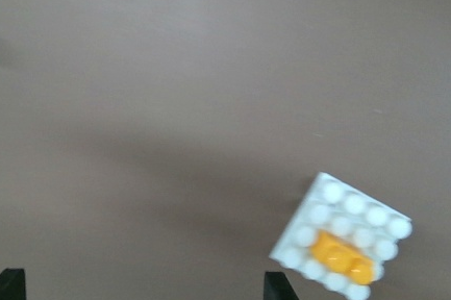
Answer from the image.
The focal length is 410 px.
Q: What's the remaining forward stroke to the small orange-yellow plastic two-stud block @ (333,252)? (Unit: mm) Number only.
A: 292
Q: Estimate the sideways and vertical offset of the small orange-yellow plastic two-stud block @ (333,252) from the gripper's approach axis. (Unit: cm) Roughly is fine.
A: 20 right and 11 down
